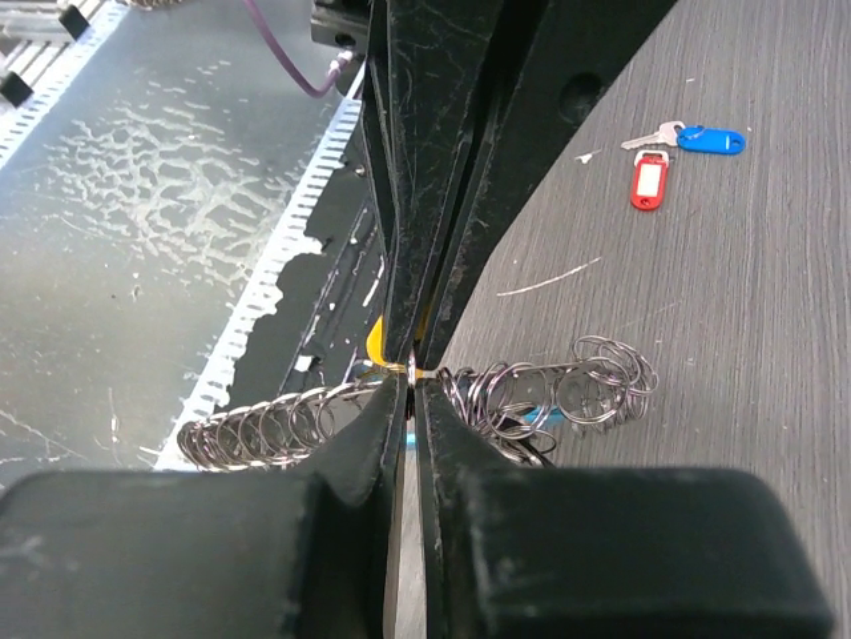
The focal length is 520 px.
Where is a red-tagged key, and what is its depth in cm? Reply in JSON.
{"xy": [652, 163], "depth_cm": 40.1}
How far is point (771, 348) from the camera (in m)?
0.330
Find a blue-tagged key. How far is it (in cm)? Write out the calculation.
Position in the image: (696, 139)
Opposite edges: (677, 137), (744, 143)
Size in pixels = √((744 - 677)² + (143 - 137)²) = 67 px
Physical size ≈ 5.0 cm
Distance = focal length · physical size / size in pixels = 520 · 5.0 / 67 = 38.8 cm
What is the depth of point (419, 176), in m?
0.108
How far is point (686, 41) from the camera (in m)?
0.461
